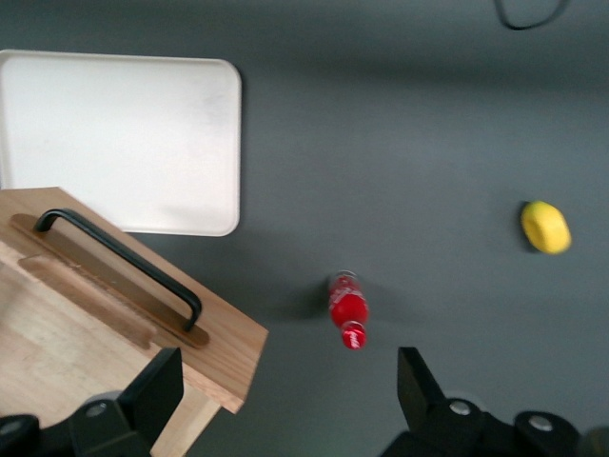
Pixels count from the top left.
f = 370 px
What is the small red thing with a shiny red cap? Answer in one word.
Bottle
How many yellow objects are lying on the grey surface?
There is one yellow object.
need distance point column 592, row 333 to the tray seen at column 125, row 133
85.1 centimeters
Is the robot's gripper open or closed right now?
The gripper is open.
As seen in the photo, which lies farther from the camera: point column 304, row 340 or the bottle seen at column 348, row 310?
point column 304, row 340
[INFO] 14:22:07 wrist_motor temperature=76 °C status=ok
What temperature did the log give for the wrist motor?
76 °C
